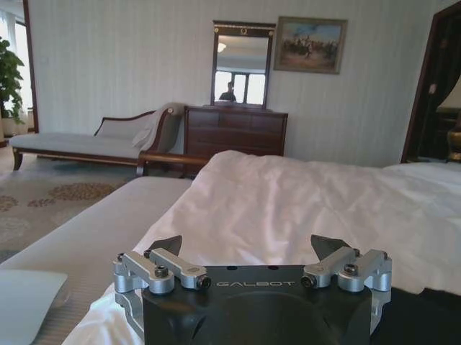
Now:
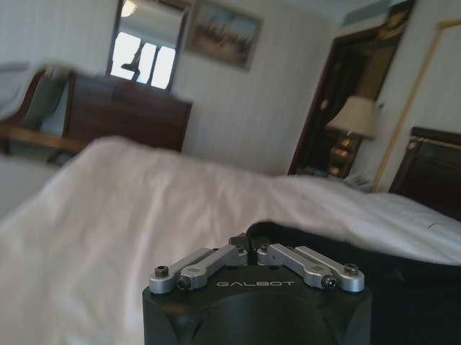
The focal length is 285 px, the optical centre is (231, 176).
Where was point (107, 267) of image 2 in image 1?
[249, 221]
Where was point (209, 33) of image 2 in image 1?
[295, 46]
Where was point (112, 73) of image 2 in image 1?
[215, 101]
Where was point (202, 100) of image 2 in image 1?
[297, 110]
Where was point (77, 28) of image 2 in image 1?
[185, 72]
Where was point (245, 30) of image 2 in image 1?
[330, 34]
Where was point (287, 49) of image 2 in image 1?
[379, 40]
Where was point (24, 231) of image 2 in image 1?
[193, 200]
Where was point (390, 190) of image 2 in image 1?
out of view
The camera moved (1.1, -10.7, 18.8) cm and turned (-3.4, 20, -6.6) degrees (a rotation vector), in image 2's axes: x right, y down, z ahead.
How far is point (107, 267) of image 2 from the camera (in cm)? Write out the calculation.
Match in image 1: (249, 221)
Lens distortion: small
Corrected for the turn = (249, 221) rotated by (3.4, -20, 6.6) degrees = (143, 201)
Shift in y = 201 - 267 = -66 px
Pixels from centre = 201 - 176 = 25 px
Depth = (focal length × move down - pixels from centre × move ahead) / shift = (285 × (-10.7) - 25 × 18.8) / (-66) = (-3049.5 - 470) / (-66) = -3519.5 / (-66) = 53.3 cm
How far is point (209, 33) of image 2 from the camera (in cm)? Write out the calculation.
Match in image 1: (295, 46)
Lens distortion: small
Corrected for the turn = (295, 46) rotated by (3.4, -20, 6.6) degrees = (210, 31)
Shift in y = 31 - 33 = -2 px, too small to triangulate
Estimated depth ≈ 320.1 cm
